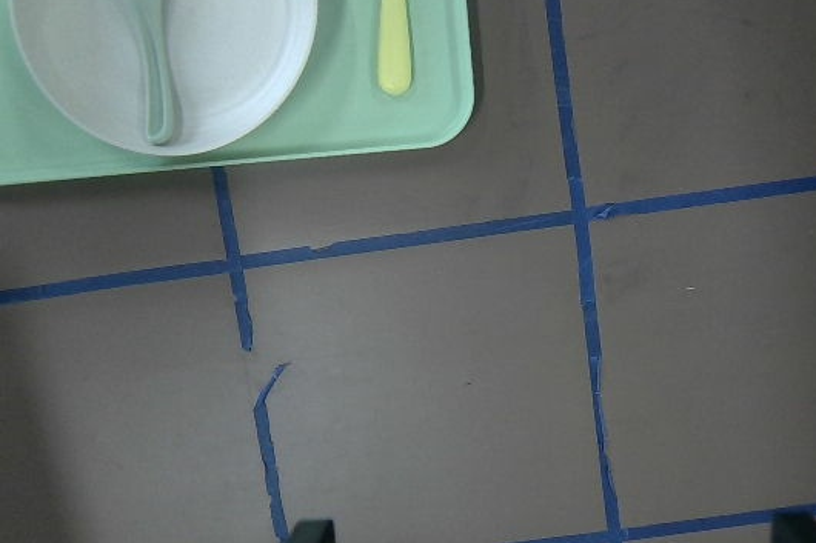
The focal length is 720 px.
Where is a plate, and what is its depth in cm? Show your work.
Position in the image: (240, 13)
Edge pixels: (14, 29), (314, 29)
Size in the image = 314 - 14 = 300 px
Real size: about 19.2 cm
Depth = focal length * real size / size in the image = 720 * 19.2 / 300 = 46.1 cm
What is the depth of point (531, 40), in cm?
48.4
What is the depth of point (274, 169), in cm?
49.5
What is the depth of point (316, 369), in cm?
51.5
